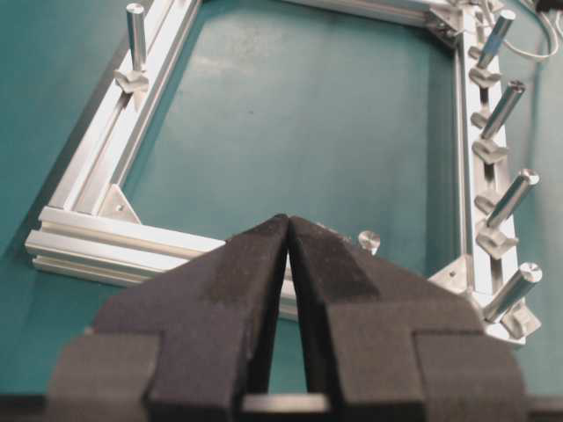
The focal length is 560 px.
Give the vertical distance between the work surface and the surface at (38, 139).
Approx. 0.000 m.
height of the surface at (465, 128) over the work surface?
Approx. 0.024 m.
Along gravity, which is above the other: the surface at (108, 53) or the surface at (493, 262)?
The surface at (493, 262).
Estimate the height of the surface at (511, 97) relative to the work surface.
Approx. 0.077 m.
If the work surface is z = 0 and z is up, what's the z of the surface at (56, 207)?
Approx. 0.027 m.
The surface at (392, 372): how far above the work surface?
Approx. 0.271 m.
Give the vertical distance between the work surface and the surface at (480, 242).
Approx. 0.030 m.
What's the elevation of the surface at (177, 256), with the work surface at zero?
Approx. 0.022 m.
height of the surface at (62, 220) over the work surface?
Approx. 0.029 m.
